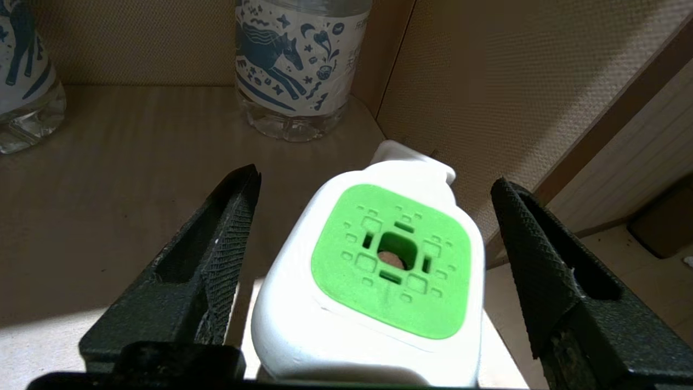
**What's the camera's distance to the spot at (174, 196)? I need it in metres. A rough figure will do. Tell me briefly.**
From the lens, the spot at (174, 196) is about 0.17m away.

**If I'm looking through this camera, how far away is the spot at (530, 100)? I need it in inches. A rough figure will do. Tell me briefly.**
The camera sees the spot at (530, 100) at a depth of 5in.

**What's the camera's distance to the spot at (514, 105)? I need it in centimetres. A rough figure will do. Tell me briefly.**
In this image, the depth of the spot at (514, 105) is roughly 14cm.

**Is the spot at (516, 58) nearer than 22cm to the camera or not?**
yes

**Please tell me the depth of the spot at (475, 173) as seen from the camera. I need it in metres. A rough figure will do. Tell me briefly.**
The camera sees the spot at (475, 173) at a depth of 0.16m.

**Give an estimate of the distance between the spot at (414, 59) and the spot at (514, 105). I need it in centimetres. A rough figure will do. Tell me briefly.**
The vector from the spot at (414, 59) to the spot at (514, 105) has a length of 8cm.

